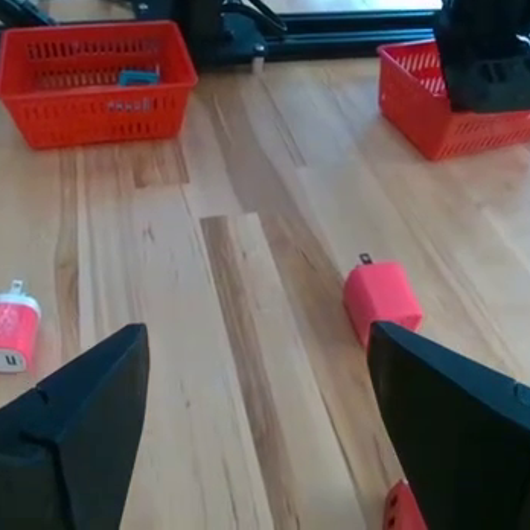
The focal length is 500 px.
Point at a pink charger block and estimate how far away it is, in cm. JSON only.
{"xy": [379, 294], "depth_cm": 29.0}
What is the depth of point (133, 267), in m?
0.336
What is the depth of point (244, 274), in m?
0.336
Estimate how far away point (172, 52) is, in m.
0.443
